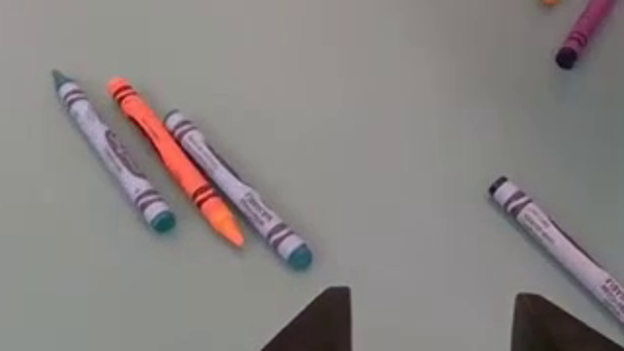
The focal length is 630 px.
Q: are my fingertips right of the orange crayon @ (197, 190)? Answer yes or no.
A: yes
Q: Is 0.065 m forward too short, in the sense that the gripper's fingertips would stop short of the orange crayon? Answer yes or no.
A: yes
